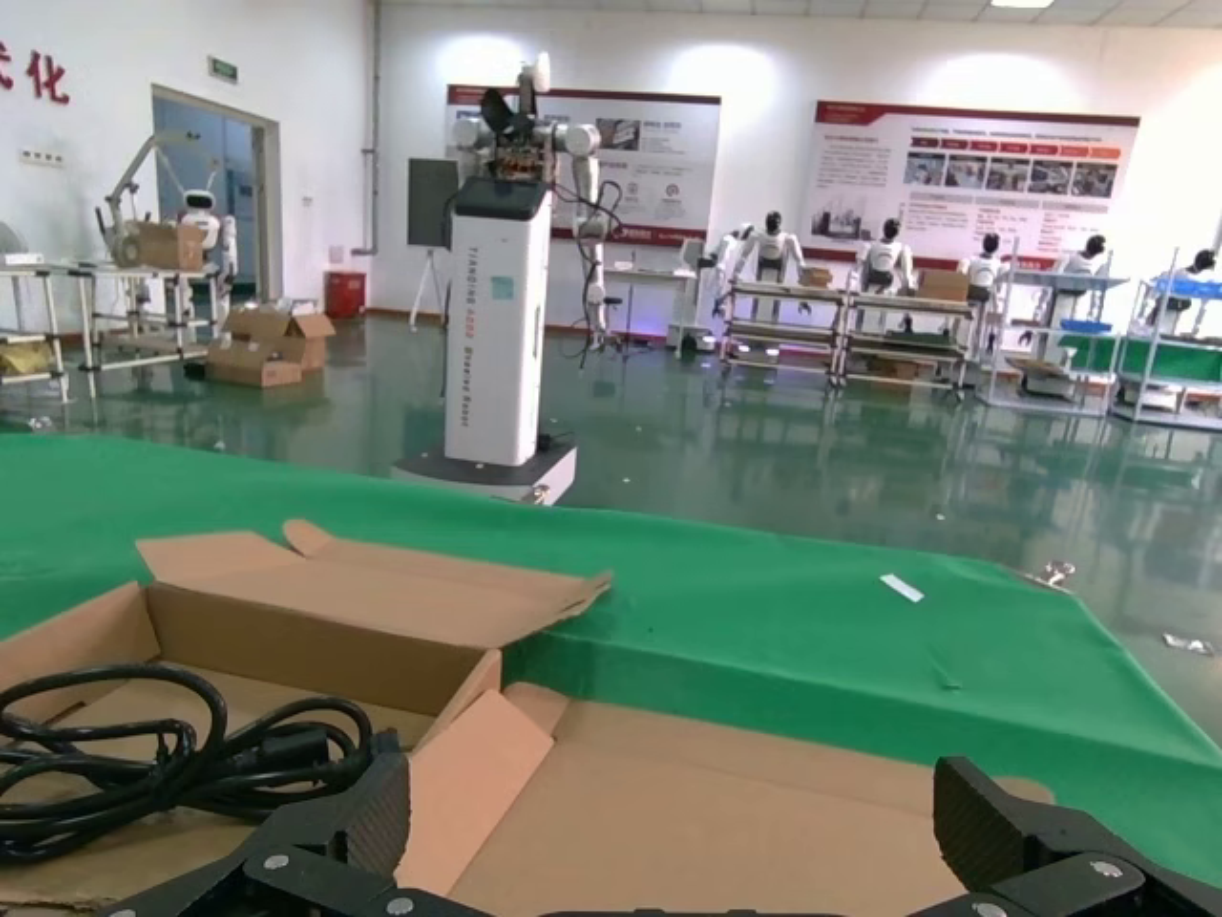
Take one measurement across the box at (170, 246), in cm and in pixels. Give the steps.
Actual size ≈ 48.9 cm
Edge pixels: (122, 243), (203, 249)
Size in the image = √((203 - 122)² + (249 - 243)²) = 81 px
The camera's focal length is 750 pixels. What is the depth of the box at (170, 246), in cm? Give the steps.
Depth = focal length × actual size / size in the image = 750 × 48.9 / 81 = 452.8 cm
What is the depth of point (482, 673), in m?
0.412
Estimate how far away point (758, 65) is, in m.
5.889
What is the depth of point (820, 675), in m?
0.516
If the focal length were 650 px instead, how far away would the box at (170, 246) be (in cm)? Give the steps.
Depth = focal length × actual size / size in the image = 650 × 48.9 / 81 = 392.4 cm
